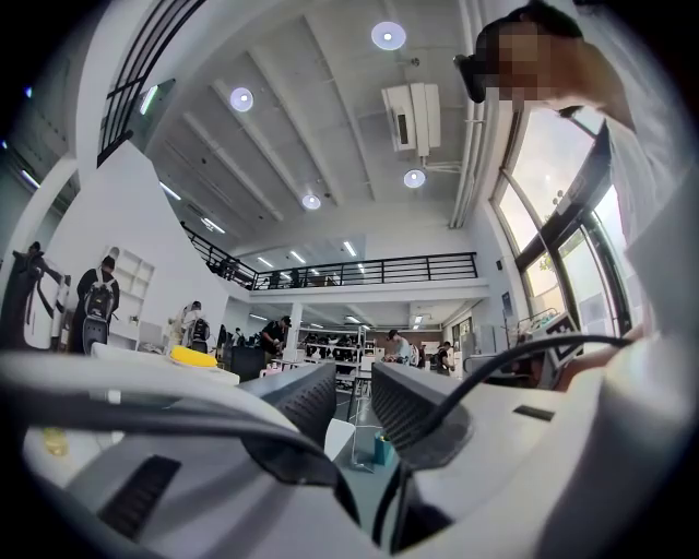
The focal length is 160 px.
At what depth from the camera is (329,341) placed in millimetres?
4562

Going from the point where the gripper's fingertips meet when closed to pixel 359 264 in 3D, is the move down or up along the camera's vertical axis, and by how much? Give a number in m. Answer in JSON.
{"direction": "up", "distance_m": 0.525}

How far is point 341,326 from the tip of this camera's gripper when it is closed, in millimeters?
8058

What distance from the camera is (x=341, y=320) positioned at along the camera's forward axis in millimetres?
7809

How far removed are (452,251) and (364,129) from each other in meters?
4.29

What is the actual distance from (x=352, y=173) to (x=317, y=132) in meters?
1.70

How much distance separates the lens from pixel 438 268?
445.7 centimetres

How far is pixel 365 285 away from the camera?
14.902ft

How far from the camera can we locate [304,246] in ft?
25.42

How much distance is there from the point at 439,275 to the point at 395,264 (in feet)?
4.33

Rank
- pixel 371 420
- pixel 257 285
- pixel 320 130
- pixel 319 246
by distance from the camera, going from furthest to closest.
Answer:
pixel 319 246, pixel 257 285, pixel 320 130, pixel 371 420

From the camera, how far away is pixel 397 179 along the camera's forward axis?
4.78 meters

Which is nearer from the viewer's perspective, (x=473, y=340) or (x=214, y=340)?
(x=214, y=340)

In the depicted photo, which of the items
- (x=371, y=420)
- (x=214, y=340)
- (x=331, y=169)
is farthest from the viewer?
(x=331, y=169)

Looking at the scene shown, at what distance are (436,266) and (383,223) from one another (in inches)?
91.08

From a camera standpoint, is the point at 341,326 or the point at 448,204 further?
the point at 341,326

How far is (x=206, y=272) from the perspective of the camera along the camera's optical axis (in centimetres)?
319.5

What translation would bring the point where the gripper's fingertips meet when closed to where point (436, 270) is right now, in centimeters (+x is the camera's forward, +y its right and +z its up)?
(435.0, 244.8, 31.3)

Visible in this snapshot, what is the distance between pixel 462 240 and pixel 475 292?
1.76m

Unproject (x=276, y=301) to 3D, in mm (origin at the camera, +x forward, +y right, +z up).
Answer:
(5463, -2636, -804)

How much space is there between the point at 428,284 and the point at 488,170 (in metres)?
3.10

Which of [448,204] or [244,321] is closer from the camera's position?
[448,204]

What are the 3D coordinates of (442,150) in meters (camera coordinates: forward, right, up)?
(3.354, 2.414, 3.430)

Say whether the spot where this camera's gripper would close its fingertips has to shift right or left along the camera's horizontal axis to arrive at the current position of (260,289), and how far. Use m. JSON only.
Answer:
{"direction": "left", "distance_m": 3.613}

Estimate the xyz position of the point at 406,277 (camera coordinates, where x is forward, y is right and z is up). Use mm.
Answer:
(4646, 1605, 37)

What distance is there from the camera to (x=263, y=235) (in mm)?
7335

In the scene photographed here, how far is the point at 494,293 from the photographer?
3.18 m
